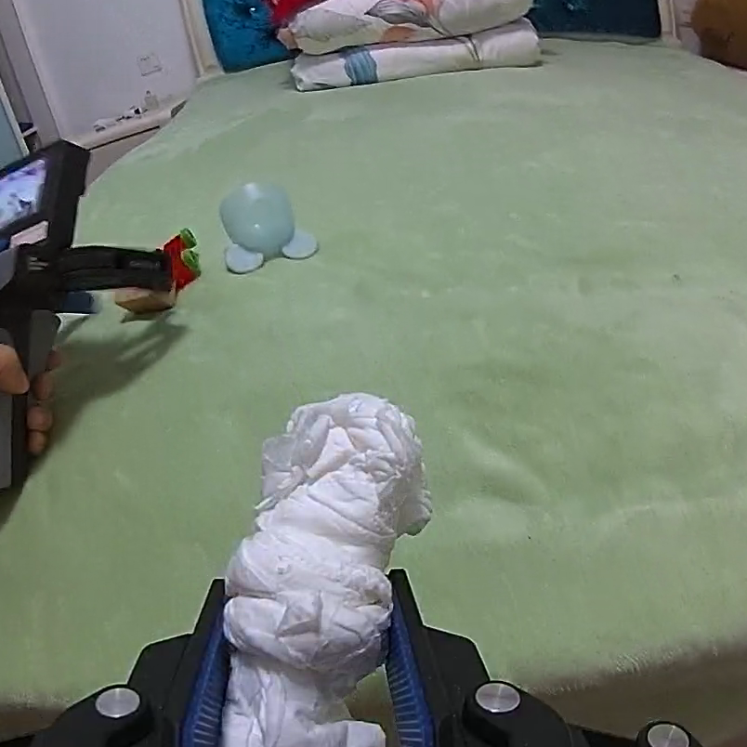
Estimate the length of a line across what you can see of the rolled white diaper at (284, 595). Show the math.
Real span ≈ 3.2 cm
Edge pixels: (226, 584), (390, 615)
Span in pixels = sqrt((390 - 226)^2 + (615 - 584)^2) = 167 px
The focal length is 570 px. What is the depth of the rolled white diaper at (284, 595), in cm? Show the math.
Depth = focal length * real span / span in pixels = 570 * 3.2 / 167 = 10.9 cm
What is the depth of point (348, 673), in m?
0.104
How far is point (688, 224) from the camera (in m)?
0.375
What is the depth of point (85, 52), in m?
1.655
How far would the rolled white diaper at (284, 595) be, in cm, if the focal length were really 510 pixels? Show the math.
Depth = focal length * real span / span in pixels = 510 * 3.2 / 167 = 9.8 cm
